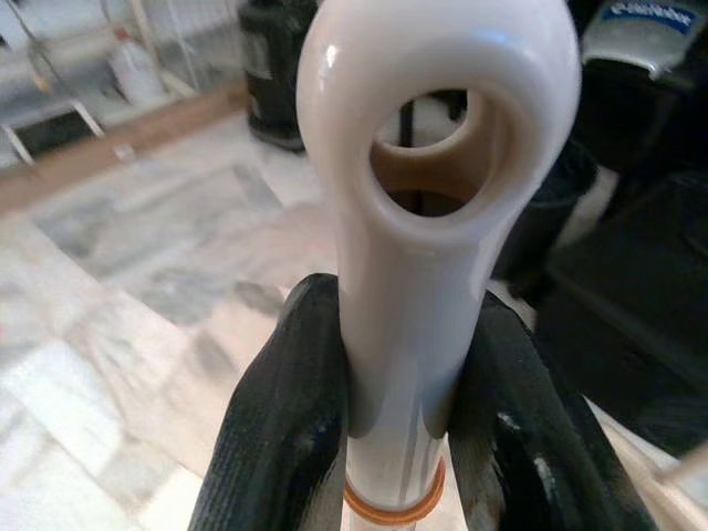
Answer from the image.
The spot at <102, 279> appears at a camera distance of 1.138 meters.
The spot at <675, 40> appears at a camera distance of 0.811 meters.
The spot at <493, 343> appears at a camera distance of 0.071 meters.
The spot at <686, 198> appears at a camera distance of 0.920 meters.
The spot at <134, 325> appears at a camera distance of 1.038 meters.
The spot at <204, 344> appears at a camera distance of 0.996 meters.
